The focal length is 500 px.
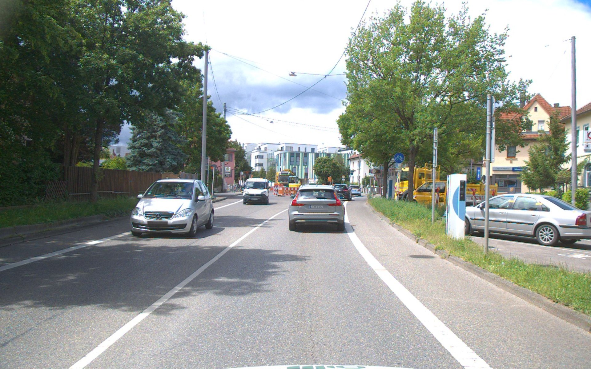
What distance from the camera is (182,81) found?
66.0ft

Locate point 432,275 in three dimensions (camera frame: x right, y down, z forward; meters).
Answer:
(2.23, 1.53, 8.43)

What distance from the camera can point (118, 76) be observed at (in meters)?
16.7

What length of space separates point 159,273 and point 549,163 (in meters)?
36.6

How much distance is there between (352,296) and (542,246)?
932 centimetres

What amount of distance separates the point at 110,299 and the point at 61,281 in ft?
5.42

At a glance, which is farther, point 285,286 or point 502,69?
point 502,69

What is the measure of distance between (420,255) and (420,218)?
8.17m

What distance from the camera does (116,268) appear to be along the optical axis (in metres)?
8.91

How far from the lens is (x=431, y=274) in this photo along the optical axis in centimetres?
862

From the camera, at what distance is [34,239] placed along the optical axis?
1253 cm

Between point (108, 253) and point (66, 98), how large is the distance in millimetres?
12321

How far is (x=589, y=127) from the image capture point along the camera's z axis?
37.6 meters

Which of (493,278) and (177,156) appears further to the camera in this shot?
(177,156)

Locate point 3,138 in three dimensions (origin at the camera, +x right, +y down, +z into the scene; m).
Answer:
(-12.22, -1.69, 20.49)

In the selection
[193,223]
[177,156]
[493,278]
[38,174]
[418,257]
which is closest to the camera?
[493,278]

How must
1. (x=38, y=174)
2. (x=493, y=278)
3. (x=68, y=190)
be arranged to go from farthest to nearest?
1. (x=68, y=190)
2. (x=38, y=174)
3. (x=493, y=278)

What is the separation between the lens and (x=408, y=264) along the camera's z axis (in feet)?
31.6

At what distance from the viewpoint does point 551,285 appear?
7004 millimetres

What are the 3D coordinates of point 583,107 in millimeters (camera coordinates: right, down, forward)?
(22985, -5710, 40289)

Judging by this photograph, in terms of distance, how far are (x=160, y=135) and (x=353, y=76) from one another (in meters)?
20.5

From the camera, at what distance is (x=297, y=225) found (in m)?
16.2

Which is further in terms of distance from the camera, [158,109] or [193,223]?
[158,109]
